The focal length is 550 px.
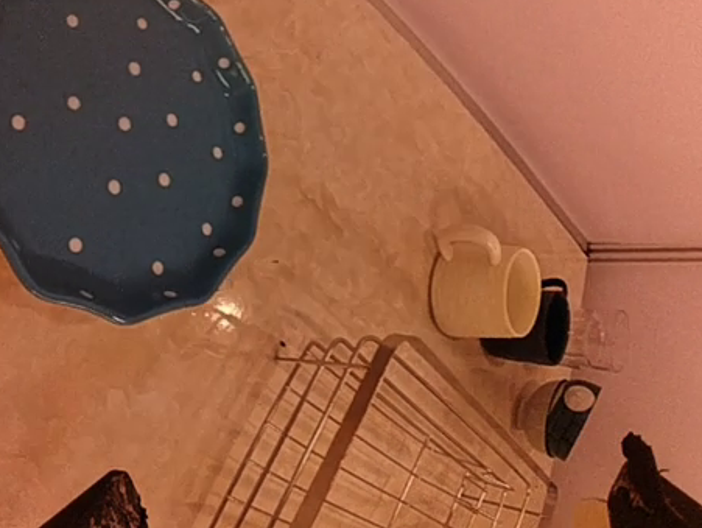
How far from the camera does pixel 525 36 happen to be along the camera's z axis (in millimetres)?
519

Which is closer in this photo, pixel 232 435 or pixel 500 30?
pixel 232 435

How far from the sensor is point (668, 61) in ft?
1.569

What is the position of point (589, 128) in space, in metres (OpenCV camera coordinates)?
(0.305, -0.171, 0.645)

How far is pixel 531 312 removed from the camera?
0.562 metres

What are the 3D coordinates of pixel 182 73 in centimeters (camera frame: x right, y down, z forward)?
(-9.9, -11.0, 29.8)

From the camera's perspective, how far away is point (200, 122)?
309 millimetres

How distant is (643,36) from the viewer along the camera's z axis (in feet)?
1.507

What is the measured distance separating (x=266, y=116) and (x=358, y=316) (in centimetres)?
19.0

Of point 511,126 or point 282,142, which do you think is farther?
point 511,126

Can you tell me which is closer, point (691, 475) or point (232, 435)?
point (232, 435)

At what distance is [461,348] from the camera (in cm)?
61.4

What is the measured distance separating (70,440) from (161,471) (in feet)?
0.226

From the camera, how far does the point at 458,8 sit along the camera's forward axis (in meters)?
0.507

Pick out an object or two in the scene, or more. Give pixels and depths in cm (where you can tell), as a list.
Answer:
- cream mug (487, 288): 51.6 cm
- navy mug (545, 326): 58.7 cm
- clear tumbler (600, 338)
- teal-and-white bowl (561, 416): 66.4 cm

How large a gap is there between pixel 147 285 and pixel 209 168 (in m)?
0.083

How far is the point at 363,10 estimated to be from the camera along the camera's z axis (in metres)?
0.475

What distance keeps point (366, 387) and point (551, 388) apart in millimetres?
466
